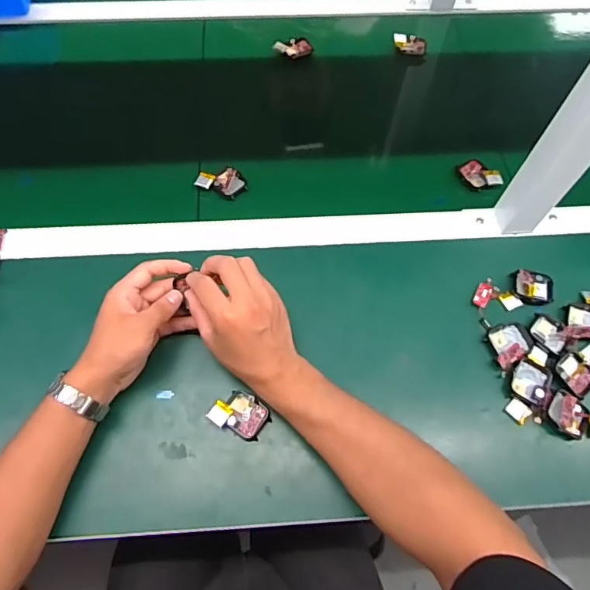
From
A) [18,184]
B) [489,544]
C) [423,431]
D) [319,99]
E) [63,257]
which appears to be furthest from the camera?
[319,99]

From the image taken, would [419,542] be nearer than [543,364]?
Yes

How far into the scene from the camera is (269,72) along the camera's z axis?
1070 millimetres

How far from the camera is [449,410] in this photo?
47.1cm

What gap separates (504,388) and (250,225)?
1.100ft

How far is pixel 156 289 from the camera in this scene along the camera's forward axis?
0.473 m

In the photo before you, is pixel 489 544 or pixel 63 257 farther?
pixel 63 257

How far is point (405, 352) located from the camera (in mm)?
502

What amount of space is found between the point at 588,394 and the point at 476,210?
0.792 ft

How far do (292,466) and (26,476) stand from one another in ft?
0.753

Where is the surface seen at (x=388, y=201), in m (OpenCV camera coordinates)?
(0.121, -0.121, 0.603)

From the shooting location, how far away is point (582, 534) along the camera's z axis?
0.957 metres

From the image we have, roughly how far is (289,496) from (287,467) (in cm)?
2.5

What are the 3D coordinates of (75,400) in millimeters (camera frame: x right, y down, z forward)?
(-195, 93, 411)

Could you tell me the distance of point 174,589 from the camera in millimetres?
559

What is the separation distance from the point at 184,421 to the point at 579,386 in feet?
1.322

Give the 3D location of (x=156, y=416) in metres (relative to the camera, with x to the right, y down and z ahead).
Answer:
(-0.139, 0.121, 0.463)

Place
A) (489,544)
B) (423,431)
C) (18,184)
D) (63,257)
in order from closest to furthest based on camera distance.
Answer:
(489,544), (423,431), (63,257), (18,184)

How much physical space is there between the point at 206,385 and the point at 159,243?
185 mm

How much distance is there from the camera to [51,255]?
0.544 m

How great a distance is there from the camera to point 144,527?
1.377ft

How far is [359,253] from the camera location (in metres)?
0.549

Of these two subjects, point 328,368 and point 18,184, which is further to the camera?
point 18,184
